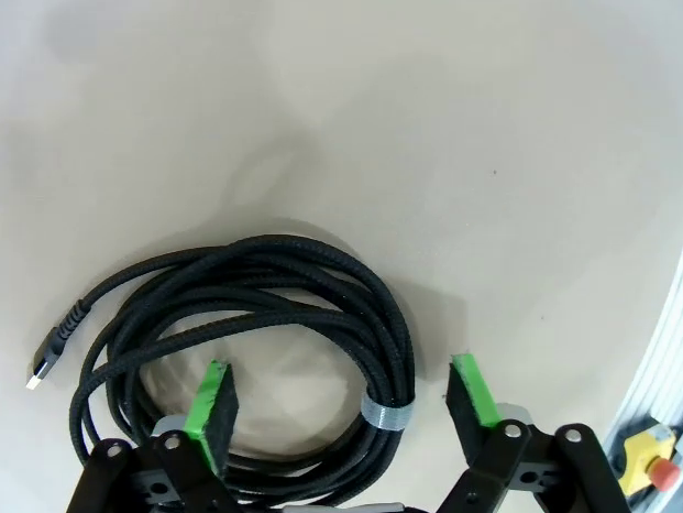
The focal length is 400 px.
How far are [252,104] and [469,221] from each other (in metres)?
0.083

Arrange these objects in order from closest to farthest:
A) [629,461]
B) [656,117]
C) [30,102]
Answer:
[30,102], [656,117], [629,461]

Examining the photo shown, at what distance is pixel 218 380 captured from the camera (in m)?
0.126

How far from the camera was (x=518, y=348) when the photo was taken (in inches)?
6.07

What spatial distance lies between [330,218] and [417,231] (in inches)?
1.19

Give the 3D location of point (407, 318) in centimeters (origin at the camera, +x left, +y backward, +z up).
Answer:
(-2.4, -14.5, -2.3)

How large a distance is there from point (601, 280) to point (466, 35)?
115 millimetres

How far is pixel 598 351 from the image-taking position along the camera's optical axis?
16.1 cm

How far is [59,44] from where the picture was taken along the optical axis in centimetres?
10.2

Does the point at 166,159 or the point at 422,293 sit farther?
the point at 422,293

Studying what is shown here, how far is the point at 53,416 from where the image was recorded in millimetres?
148

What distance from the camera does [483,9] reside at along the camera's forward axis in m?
0.112

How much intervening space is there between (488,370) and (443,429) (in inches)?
1.39

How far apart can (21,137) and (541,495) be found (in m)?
0.212

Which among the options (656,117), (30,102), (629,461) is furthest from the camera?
(629,461)

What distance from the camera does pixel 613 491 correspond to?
66mm

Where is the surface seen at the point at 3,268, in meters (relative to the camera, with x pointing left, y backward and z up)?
(0.142, -0.124, -0.004)

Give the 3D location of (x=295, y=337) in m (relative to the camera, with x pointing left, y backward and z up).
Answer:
(0.017, -0.143, -0.030)

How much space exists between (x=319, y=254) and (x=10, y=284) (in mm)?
134

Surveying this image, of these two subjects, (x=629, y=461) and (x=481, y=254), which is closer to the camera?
(x=481, y=254)

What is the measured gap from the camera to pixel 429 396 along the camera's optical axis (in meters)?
0.157

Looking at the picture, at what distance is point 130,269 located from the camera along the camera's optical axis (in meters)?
0.126
